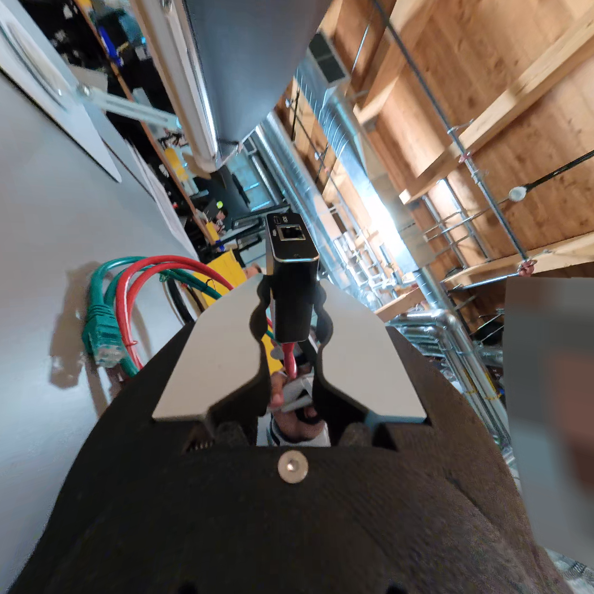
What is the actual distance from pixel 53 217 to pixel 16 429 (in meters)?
0.146

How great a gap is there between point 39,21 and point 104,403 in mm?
5021

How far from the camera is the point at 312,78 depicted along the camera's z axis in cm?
283.6

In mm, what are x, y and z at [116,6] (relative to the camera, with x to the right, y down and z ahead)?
(-2247, -3621, 3108)

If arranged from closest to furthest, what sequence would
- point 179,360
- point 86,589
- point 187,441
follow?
point 86,589 → point 187,441 → point 179,360

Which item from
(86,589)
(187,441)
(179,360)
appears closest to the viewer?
(86,589)

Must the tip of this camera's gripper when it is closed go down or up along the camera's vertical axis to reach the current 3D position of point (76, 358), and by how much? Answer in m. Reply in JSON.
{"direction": "down", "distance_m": 0.040}

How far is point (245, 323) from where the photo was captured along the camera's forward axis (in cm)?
9.3

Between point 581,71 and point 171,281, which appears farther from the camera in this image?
point 581,71

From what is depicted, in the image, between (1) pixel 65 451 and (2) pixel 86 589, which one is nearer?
(2) pixel 86 589

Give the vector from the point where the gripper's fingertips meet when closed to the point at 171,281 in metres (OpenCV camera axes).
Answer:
(-0.168, -0.011, 0.191)

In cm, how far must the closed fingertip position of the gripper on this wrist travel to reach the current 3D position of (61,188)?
20.8

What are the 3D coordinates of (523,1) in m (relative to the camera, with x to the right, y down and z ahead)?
(1.598, -2.087, 1.757)

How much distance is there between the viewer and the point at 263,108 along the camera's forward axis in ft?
1.443

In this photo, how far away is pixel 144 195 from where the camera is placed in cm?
50.1

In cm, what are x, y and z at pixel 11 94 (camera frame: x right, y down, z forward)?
(-22.7, -16.2, 19.9)

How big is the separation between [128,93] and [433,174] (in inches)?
111.55

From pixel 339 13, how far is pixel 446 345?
430.3cm

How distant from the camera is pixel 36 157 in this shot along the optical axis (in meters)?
0.186

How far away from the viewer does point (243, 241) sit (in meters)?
1.702

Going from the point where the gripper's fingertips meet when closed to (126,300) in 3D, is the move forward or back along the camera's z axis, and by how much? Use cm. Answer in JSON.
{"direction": "forward", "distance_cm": 3.4}

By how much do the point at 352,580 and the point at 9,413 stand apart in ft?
0.387

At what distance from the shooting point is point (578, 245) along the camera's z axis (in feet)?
6.153

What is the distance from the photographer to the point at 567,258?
1.916 m

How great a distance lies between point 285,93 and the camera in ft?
16.229

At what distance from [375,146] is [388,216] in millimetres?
1387

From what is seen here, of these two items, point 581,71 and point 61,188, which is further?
point 581,71
